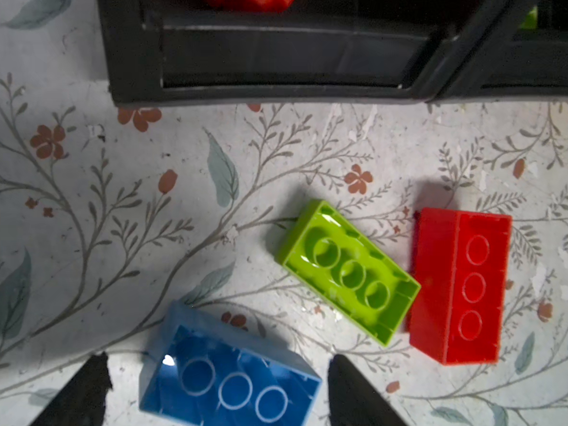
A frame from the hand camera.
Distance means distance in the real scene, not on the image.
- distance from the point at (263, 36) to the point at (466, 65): 7.6 cm
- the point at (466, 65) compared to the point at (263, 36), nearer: The point at (263, 36)
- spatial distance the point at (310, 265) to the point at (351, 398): 6.5 cm
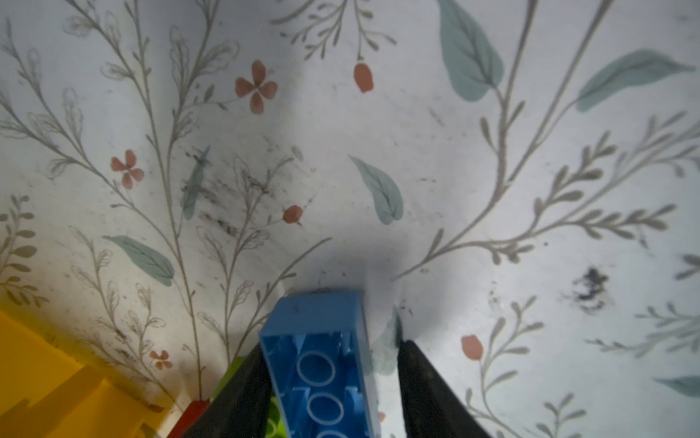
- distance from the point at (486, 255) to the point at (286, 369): 8.0 cm
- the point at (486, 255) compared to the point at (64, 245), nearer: The point at (486, 255)
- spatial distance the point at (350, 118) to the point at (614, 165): 8.3 cm
